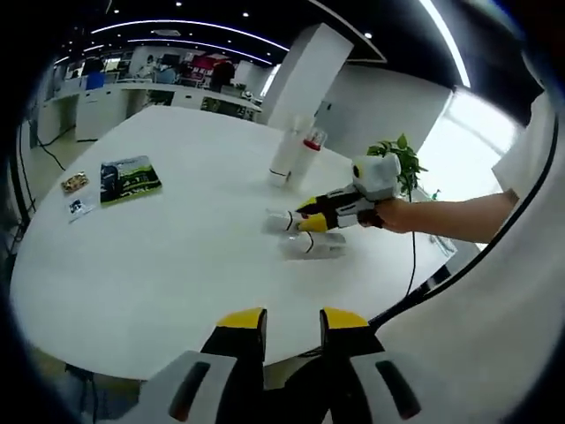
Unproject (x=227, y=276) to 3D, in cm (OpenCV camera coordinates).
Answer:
(-8.0, 6.6, 21.8)

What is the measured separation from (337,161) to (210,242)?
981mm

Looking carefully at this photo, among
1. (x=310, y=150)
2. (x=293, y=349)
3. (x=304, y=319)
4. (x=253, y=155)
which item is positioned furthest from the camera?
(x=253, y=155)

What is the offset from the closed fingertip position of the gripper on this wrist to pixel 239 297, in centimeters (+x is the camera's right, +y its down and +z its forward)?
(-5.9, 3.6, 8.0)

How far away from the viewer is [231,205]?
0.333 meters

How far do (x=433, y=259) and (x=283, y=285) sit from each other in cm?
64.5

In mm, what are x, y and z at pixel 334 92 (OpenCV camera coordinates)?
(809, -2478, 2813)

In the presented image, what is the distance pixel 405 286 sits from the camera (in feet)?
1.151

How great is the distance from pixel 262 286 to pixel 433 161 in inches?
99.89

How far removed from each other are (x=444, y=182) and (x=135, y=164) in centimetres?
263.2

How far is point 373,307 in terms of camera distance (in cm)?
27.0

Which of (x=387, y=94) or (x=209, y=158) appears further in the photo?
(x=387, y=94)

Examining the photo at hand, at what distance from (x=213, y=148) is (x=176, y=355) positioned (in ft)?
1.768

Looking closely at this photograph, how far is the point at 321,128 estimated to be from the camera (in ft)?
10.330

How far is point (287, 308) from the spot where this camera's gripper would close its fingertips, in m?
0.108

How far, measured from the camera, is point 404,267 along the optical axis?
1.369 feet

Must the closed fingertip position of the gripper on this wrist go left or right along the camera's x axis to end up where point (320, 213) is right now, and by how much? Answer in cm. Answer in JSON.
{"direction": "right", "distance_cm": 5.4}

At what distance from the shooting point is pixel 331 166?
870mm

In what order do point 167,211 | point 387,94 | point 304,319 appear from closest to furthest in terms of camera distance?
point 304,319 → point 167,211 → point 387,94

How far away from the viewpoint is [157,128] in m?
0.491

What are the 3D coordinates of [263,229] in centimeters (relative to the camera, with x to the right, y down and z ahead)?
(-4.7, 0.9, 31.8)

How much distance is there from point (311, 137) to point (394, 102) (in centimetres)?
274.3

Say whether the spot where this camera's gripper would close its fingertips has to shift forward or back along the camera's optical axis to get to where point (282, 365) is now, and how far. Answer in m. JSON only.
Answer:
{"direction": "forward", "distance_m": 0.031}

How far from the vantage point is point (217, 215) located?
29.5 cm

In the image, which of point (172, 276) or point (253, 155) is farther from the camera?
point (253, 155)

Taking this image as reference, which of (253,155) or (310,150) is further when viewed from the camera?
(253,155)

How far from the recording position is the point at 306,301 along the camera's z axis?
23.7cm
